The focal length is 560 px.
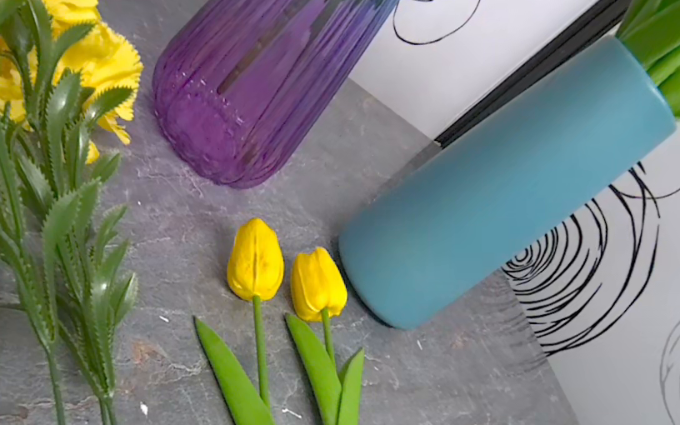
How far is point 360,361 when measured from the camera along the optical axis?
36.5cm

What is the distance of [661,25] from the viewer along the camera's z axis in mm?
378

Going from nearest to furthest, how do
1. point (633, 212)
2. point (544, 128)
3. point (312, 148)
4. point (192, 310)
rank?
point (192, 310)
point (544, 128)
point (312, 148)
point (633, 212)

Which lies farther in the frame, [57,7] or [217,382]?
[217,382]

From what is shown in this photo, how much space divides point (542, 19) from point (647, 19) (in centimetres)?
54.3

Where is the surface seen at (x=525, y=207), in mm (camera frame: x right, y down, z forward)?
(118, 1, 408)

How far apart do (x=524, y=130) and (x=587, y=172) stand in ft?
0.151

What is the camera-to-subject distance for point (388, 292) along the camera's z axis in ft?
1.432

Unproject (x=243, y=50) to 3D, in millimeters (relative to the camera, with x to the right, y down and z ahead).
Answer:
(-59, -86, 346)

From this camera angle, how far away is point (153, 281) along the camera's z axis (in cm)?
28.4

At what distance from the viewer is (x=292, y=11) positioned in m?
0.342

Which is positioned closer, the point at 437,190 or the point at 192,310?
the point at 192,310

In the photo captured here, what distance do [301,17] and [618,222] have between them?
2.069 ft

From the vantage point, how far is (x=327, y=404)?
320 millimetres

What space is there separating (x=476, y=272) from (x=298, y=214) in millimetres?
140

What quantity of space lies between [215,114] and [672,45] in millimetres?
259

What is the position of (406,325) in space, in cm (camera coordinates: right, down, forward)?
(5.1, 8.7, 45.9)

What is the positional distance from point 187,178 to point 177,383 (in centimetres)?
14.8

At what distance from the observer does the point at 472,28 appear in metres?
0.864

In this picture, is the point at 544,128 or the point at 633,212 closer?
the point at 544,128

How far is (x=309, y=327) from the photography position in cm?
37.4

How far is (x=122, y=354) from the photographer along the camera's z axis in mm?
240

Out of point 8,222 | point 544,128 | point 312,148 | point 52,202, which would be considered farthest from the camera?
point 312,148
